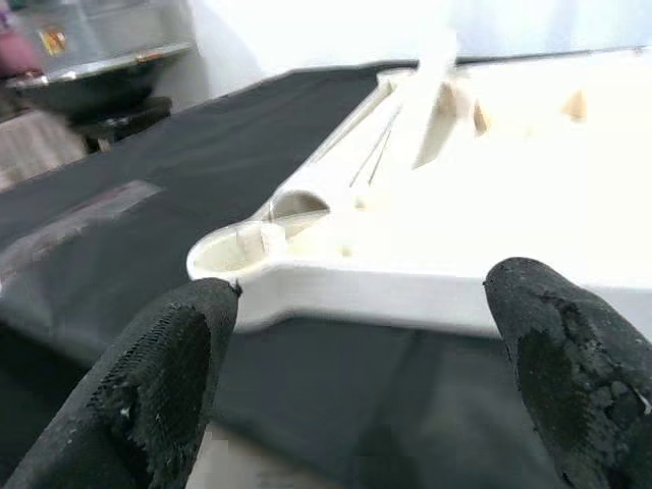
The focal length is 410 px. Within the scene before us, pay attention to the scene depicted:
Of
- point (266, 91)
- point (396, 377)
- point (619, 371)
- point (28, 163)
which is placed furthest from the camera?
point (28, 163)

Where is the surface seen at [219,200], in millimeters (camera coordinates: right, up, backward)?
(-99, 37, -375)

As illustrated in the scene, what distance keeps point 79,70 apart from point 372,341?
3.353 feet

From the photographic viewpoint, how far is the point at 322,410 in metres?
0.165

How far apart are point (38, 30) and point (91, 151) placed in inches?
14.41

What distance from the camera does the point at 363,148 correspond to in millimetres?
324

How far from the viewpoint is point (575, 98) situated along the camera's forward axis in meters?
0.377

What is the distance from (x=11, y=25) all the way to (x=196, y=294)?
128.6cm

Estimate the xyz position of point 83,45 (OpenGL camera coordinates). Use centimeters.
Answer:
(-54.4, 43.3, -90.8)

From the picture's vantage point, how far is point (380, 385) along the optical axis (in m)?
0.170

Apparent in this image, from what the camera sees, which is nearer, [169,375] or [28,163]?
[169,375]

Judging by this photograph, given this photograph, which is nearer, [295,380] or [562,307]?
[562,307]

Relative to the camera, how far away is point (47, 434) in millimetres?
57

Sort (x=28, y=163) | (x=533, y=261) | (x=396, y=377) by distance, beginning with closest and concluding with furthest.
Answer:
(x=533, y=261)
(x=396, y=377)
(x=28, y=163)

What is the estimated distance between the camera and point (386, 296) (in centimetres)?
18.6

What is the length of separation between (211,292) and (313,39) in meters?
0.913

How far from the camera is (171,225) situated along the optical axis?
347mm

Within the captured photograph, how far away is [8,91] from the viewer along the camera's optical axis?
109.6 cm

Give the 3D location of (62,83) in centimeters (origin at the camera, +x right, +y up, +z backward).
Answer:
(-59.1, 35.1, -91.0)

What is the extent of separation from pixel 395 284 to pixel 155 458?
0.130 meters

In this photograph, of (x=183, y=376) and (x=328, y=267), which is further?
(x=328, y=267)

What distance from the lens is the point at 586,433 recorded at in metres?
0.066
